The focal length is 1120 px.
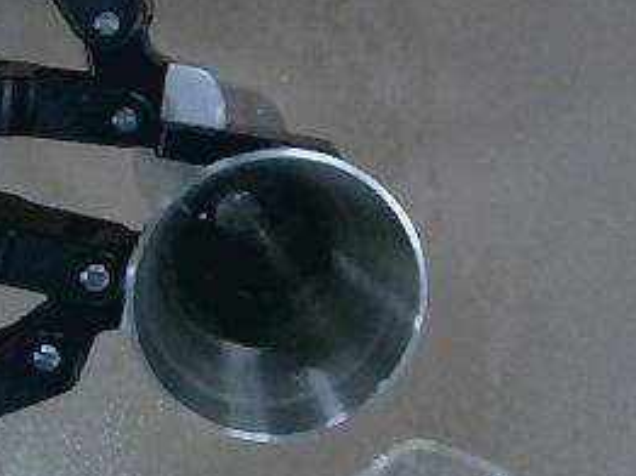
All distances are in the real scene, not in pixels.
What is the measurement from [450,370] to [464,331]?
15mm

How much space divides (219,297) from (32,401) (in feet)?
0.144

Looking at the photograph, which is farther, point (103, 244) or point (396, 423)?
point (396, 423)

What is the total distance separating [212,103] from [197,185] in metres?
0.047

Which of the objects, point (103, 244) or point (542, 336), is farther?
point (542, 336)

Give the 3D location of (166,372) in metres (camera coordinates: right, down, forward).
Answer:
(-0.024, 0.021, 0.184)

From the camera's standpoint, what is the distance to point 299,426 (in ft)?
0.614

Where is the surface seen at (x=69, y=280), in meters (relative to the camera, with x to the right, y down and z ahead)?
(-0.049, 0.008, 0.226)

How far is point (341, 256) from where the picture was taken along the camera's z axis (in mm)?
217

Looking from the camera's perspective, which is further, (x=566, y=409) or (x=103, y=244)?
(x=566, y=409)

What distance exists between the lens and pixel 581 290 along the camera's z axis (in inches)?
16.19

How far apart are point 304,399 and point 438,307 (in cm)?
22.8

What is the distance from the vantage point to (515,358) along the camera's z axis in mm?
414

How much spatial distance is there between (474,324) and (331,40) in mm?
118

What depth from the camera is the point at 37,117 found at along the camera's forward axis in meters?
0.219

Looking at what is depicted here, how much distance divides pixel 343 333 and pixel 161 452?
9.38 inches

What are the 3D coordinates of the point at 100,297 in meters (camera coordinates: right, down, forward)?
(-0.043, 0.012, 0.227)

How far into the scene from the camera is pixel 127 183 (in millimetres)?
425

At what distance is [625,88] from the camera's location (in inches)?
16.05

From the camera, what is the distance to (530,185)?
16.21 inches

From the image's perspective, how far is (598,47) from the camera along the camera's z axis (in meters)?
0.408
